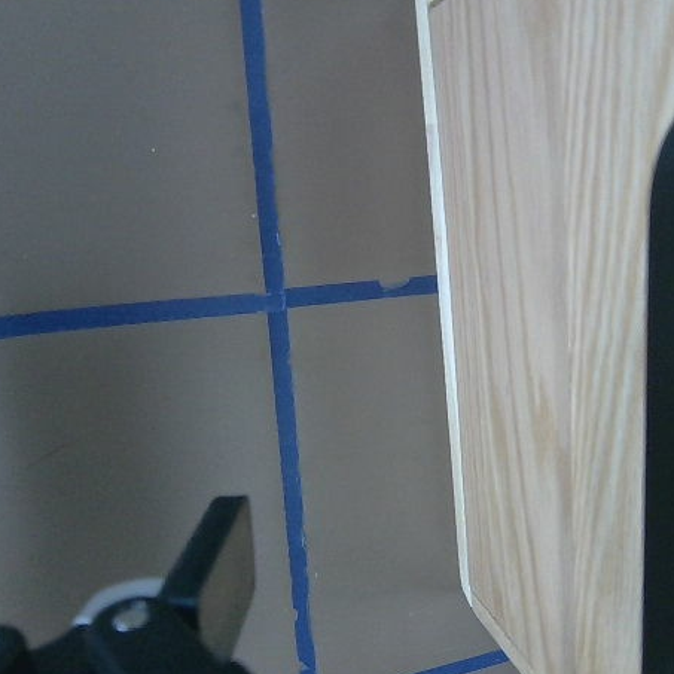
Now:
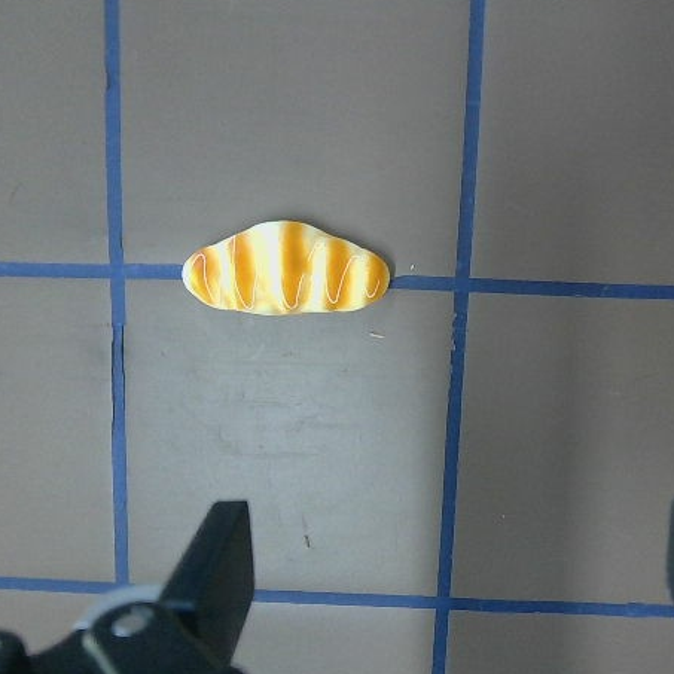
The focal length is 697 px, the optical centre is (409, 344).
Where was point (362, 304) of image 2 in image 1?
out of view
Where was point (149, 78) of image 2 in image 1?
out of view
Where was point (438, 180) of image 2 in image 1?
out of view
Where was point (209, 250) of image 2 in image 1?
out of view
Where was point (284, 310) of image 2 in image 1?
out of view
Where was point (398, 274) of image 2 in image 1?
out of view
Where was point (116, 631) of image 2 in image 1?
on the gripper
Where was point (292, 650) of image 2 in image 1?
out of view
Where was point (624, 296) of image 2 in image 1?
out of view
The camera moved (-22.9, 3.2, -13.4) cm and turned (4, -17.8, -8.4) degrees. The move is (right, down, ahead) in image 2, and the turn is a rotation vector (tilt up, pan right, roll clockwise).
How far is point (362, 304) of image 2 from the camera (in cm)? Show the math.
Match in image 1: out of view, so can't triangulate
Estimated depth ≈ 45.8 cm
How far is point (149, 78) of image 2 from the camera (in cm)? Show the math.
Match in image 1: out of view, so can't triangulate
Estimated depth ≈ 45.8 cm
